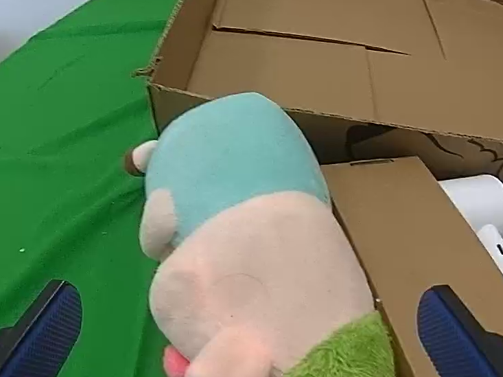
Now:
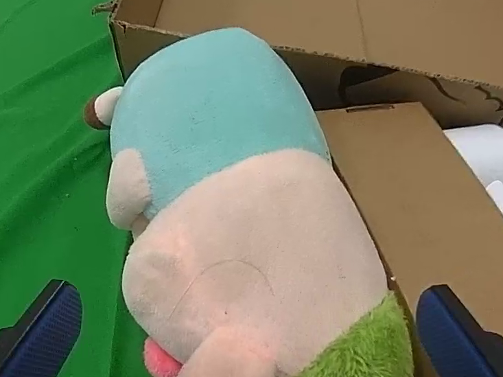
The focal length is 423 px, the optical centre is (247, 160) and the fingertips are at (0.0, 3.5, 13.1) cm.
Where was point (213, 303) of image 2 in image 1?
[222, 308]
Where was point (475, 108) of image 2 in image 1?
[471, 160]
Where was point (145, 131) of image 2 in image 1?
[174, 175]
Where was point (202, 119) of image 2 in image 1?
[221, 166]
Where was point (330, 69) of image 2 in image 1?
[336, 128]
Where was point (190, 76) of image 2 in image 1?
[214, 132]
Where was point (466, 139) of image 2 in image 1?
[460, 188]
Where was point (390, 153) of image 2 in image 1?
[384, 199]
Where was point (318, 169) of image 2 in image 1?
[314, 207]
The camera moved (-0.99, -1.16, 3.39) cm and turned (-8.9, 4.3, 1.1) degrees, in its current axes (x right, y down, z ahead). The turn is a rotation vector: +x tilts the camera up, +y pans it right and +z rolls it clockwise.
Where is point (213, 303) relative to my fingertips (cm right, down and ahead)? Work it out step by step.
Same point in image 1: (222, 308)
Lens distortion: small
Corrected for the turn = (222, 308) rotated by (8.9, -4.3, -1.1) degrees = (194, 239)
Parallax in y = 239 − 303 = -64 px
Pixels from centre = 239 − 160 = 79 px
Depth = (focal length × move down − pixels from centre × move ahead) ÷ parallax = (423 × (-1.16) − 79 × 3.39) ÷ (-64) = (-490.68 − 267.81) ÷ (-64) = -758.49 ÷ (-64) = 11.9 cm
Right of the camera ≈ -1.0 cm
Down from the camera ≈ 4.2 cm
From the fingertips = (right, down, depth) − fingertips = (-1.0, 4.2, 11.9) − (0.0, 3.5, 13.1) = (-1.0, 0.7, -1.2) cm
Is that point where the fingertips would close? yes
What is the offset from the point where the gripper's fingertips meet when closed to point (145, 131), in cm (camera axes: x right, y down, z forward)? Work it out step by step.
Same point in image 1: (174, 175)
Lens distortion: small
Corrected for the turn = (174, 175) rotated by (8.9, -4.3, -1.1) degrees = (140, 110)
Parallax in y = 110 − 131 = -21 px
Pixels from centre = 110 − 160 = -50 px
Depth = (focal length × move down − pixels from centre × move ahead) ÷ parallax = (423 × (-1.16) − (-50) × 3.39) ÷ (-21) = (-490.68 − (-169.5)) ÷ (-21) = -321.18 ÷ (-21) = 15.3 cm
Right of the camera = (x − centre x) × depth ÷ focal length = (145 − 247) × 15.3 ÷ 423 = -3.7 cm
Down from the camera = (y − centre y) × depth ÷ focal length = (131 − 160) × 15.3 ÷ 423 = -1.0 cm
From the fingertips = (right, down, depth) − fingertips = (-3.7, -1.0, 15.3) − (0.0, 3.5, 13.1) = (-3.7, -4.5, 2.2) cm
Is that point where the fingertips would close? no
